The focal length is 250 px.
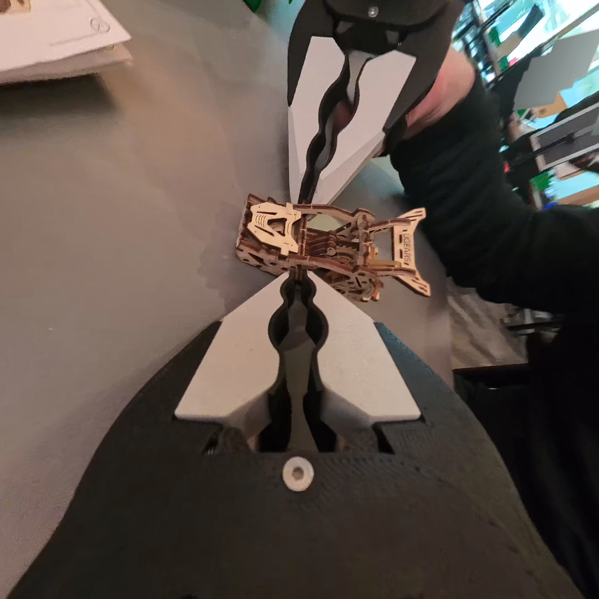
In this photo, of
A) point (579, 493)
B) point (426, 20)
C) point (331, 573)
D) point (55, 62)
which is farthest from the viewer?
point (579, 493)

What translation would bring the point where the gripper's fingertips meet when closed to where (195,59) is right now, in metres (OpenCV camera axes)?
(-0.067, -0.140, 0.011)

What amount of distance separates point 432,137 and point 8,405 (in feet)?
1.072

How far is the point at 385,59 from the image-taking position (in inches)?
5.56

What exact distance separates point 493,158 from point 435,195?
0.189ft

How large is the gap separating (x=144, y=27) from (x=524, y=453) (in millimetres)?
426

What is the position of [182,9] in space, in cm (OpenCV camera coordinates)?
(-7.6, -19.0, 16.5)

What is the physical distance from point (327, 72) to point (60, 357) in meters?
0.194

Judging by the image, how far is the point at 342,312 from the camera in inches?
3.92

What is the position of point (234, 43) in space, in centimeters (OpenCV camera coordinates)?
(-4.9, -19.3, 19.0)

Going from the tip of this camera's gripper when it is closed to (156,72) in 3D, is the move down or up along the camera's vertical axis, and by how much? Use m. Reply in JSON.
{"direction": "up", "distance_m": 0.112}

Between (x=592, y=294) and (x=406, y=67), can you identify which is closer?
(x=406, y=67)

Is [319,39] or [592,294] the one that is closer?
[319,39]

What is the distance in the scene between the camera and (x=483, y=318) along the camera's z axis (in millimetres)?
2856

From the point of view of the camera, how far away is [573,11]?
3.589 metres

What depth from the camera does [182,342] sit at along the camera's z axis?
4.67 inches

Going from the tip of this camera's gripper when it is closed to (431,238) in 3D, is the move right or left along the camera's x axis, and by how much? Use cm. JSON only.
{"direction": "right", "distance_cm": 18.4}

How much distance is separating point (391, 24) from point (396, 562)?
217 millimetres

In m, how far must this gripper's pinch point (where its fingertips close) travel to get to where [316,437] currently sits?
0.101

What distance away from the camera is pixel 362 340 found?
0.283 feet

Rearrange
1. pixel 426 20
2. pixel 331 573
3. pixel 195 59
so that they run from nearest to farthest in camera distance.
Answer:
pixel 331 573 < pixel 426 20 < pixel 195 59

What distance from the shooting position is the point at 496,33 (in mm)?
3169

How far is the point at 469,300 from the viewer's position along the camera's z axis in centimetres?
268.9

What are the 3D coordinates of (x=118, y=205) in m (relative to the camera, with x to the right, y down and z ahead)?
(-0.083, -0.043, 0.114)

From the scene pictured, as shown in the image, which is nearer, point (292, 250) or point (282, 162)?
point (292, 250)

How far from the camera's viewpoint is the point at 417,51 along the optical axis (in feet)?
0.452

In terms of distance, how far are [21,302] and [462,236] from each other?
0.392 meters
